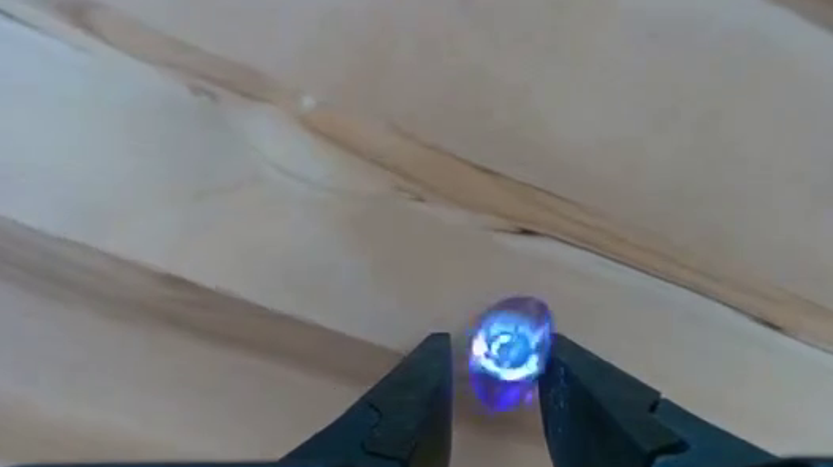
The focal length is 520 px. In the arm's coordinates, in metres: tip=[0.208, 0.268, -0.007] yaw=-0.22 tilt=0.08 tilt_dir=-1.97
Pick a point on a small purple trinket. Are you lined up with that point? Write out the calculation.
Small purple trinket: at (509, 349)
Going straight down, the gripper lands at: (501, 354)
Offset right in the image ≈ 0.000 m
Offset up in the image ≈ 0.004 m
Image right, in the arm's axes = (cos(yaw), sin(yaw)) = (cos(-0.22), sin(-0.22)) = (0.976, -0.218)
Image up, in the arm's axes = (-sin(yaw), cos(yaw)) = (0.218, 0.976)
Move = offset right · image right + offset up · image up = 0.000 · (0.976, -0.218) + 0.004 · (0.218, 0.976) = (0.001, 0.004) m
Goal = tip + move = (0.208, 0.268) + (0.001, 0.004) = (0.209, 0.272) m
Length of the move = √(0.001² + 0.004²) = 0.004 m
Lined up (within 0.02 m)? 0.004 < 0.02, so yes
